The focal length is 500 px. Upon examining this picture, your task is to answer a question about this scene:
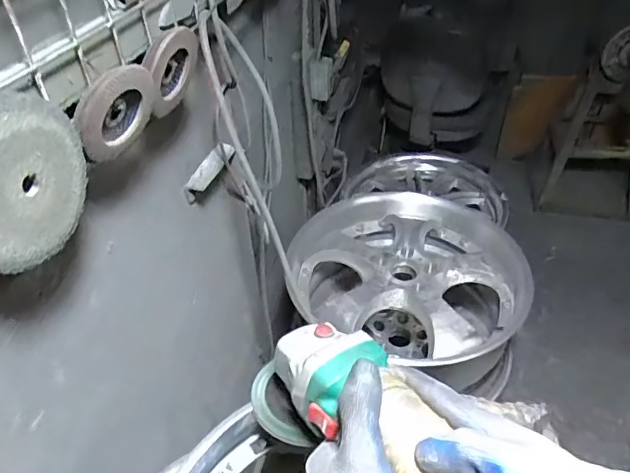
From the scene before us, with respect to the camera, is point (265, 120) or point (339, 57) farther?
point (339, 57)

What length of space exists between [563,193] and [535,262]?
314mm

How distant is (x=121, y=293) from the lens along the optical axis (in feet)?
2.115

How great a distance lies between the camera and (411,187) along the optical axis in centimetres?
155.2

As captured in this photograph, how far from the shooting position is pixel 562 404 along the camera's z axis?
1.389m

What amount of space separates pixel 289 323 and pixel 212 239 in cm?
37.1

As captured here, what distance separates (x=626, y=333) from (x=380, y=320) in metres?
0.933

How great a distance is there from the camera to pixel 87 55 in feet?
1.461

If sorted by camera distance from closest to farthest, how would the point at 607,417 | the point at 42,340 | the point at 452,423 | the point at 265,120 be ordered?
the point at 452,423 < the point at 42,340 < the point at 265,120 < the point at 607,417

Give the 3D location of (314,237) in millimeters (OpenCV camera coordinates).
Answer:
(-1, 2, 1103)

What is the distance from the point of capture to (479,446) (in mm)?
296

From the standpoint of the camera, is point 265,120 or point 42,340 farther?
point 265,120

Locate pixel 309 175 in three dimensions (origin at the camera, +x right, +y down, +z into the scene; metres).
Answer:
(-0.016, -0.168, 1.363)

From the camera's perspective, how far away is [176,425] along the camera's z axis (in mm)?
823

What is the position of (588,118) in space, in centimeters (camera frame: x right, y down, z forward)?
(100.5, -43.2, 183.2)

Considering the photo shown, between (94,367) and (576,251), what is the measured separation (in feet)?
5.743

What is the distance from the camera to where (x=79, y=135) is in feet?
1.409

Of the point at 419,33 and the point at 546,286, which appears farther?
the point at 546,286

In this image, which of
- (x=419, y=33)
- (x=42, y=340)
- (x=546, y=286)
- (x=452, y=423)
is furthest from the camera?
(x=546, y=286)

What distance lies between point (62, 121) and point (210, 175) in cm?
34.1

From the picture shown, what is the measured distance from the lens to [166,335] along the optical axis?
0.772 meters

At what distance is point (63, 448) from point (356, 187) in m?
1.082

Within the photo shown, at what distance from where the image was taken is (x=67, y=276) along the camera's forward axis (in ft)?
1.738
